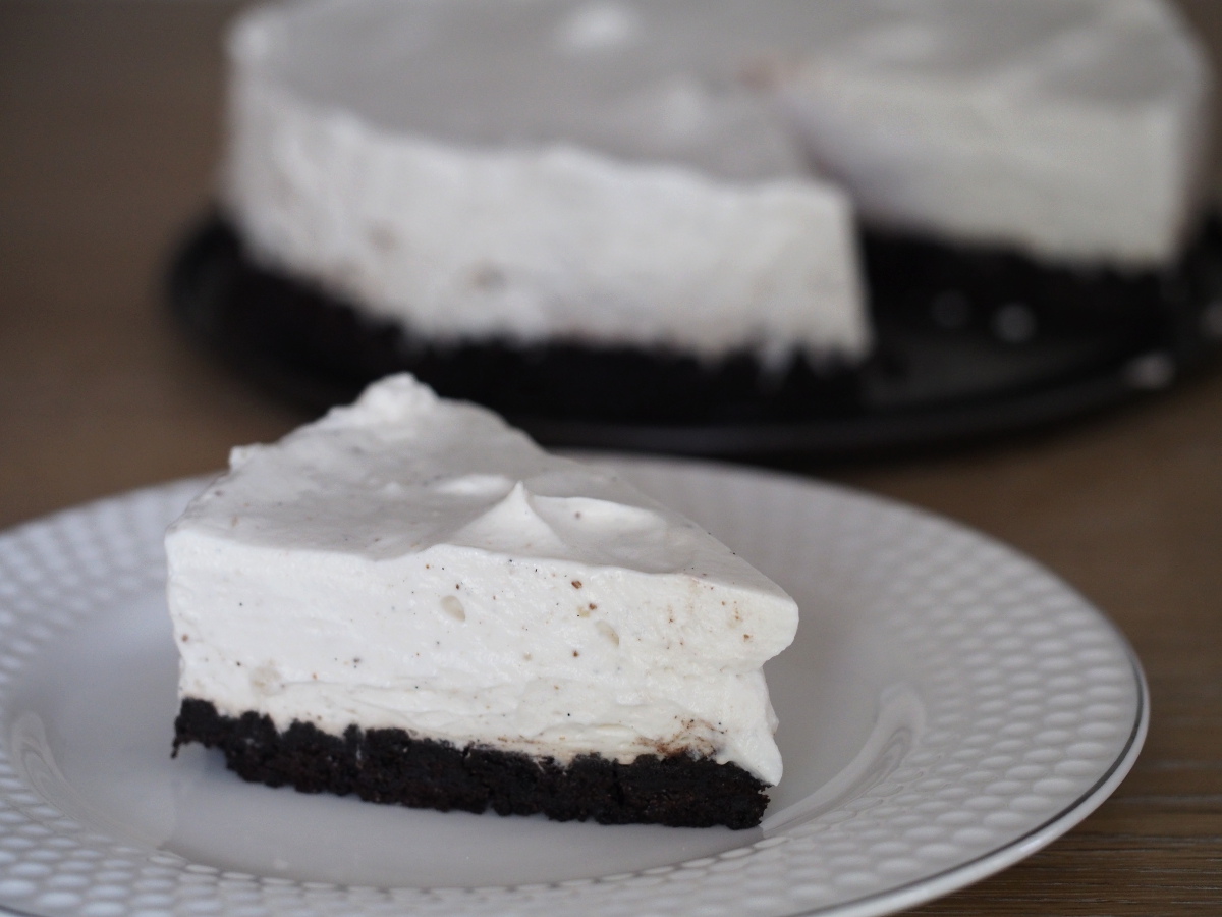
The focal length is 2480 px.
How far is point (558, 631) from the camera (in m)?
0.387
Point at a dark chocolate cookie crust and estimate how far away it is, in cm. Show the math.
Position in the image: (477, 771)
Endpoints: (173, 742), (765, 806)
Span in the image = √((765 - 173)² + (806 - 742)²) = 595 px
Real span ≈ 9.5 cm
Depth = focal length × real span / span in the image = 2480 × 9.5 / 595 = 39.6 cm
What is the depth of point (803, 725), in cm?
40.8
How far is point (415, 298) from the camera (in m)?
0.574
